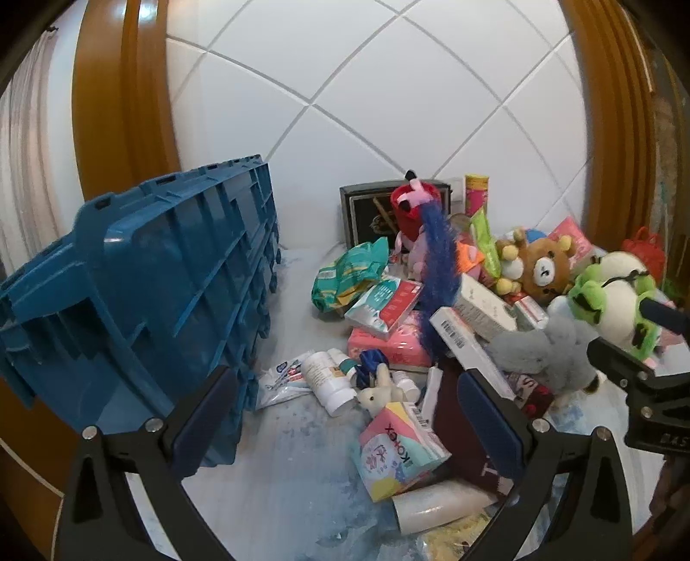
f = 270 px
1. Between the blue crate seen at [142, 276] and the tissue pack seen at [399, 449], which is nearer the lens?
the blue crate
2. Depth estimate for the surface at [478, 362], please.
10 in
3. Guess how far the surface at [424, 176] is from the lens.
29 in
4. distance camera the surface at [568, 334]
9 in
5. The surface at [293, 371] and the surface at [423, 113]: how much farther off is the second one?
10 in
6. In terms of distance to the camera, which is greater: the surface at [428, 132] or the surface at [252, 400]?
the surface at [428, 132]
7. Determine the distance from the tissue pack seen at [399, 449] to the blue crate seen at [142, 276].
9 in
